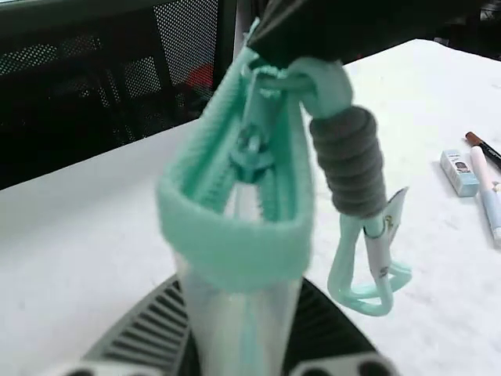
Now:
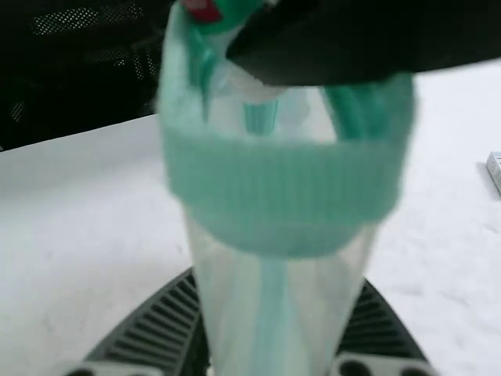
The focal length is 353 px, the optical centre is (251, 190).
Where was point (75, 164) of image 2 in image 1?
[49, 204]
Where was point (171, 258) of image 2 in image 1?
[149, 290]
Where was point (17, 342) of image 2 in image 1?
out of view
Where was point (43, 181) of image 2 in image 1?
[18, 225]
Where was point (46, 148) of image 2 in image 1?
[19, 191]
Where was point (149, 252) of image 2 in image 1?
[128, 286]
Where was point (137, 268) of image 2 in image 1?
[117, 303]
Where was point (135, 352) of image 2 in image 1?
on the gripper
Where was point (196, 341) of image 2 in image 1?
on the gripper
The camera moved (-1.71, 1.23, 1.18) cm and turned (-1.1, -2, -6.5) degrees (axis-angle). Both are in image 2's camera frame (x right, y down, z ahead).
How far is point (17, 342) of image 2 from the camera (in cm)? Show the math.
In image 1: out of view, so can't triangulate
Depth by eye: about 24.9 cm
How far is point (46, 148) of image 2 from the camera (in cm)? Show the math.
In image 1: (19, 191)
Lens distortion: small
With the camera's turn undone = (19, 191) rotated by (1.1, 2, 6.5) degrees = (38, 159)
Shift in y = 159 - 148 = 11 px
Pixels from centre = 159 - 190 = -31 px
Depth = (focal length * move down - pixels from centre * move ahead) / shift = (353 * 1.23 - (-31) * 1.18) / 11 = (434.19 - (-36.58)) / 11 = 470.77 / 11 = 42.8 cm
